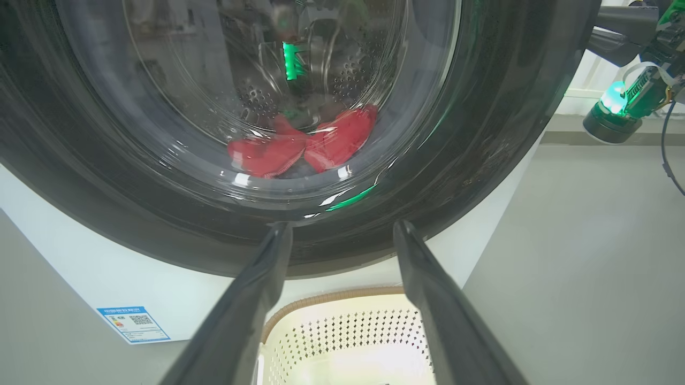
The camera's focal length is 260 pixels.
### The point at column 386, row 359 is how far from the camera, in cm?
45.6

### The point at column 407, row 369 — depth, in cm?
45.2

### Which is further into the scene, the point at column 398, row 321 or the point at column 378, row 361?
point at column 378, row 361

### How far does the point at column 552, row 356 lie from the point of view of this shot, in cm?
49.5

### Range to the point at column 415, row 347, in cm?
43.3

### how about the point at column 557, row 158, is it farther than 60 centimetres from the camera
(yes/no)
Yes.

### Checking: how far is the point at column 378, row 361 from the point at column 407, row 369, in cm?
5.3

